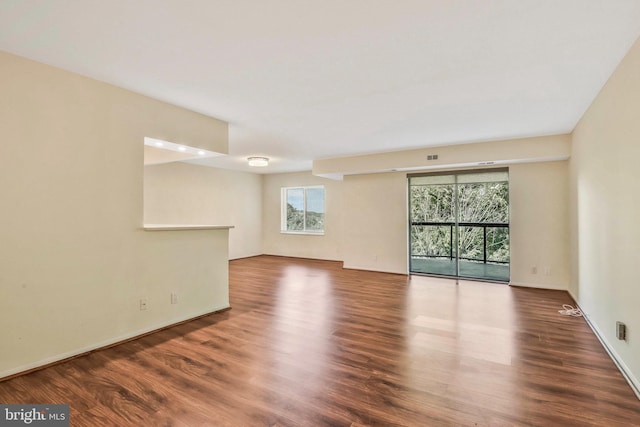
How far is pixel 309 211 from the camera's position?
8.80 meters

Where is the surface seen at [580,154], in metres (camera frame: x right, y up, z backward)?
(3.30, 0.75, -3.92)

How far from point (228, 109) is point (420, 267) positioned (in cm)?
493

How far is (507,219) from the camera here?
561cm

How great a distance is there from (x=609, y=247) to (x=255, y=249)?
784 cm

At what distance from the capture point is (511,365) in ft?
8.23

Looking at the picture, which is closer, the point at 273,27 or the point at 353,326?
the point at 273,27

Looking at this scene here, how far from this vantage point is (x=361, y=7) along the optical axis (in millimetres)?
1772

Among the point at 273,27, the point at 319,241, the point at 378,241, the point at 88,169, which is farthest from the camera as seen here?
the point at 319,241

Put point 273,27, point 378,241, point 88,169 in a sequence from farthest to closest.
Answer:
point 378,241
point 88,169
point 273,27

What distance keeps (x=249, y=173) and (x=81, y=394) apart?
24.1ft

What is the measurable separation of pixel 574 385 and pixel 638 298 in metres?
0.74

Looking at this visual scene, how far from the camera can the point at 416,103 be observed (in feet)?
10.9

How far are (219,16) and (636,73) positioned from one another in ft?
9.13

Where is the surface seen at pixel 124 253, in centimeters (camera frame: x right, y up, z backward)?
(-188, -38, -297)

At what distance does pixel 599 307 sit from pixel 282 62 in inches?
150

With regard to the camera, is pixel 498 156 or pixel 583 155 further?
pixel 498 156

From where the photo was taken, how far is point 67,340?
2596 millimetres

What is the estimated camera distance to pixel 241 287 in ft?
17.1

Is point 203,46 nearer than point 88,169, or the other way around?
point 203,46

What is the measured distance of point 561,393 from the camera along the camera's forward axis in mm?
2100

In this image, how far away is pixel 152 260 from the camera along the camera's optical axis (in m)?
3.21

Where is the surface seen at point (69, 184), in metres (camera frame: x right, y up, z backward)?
(-2.12, 0.25, -2.62)
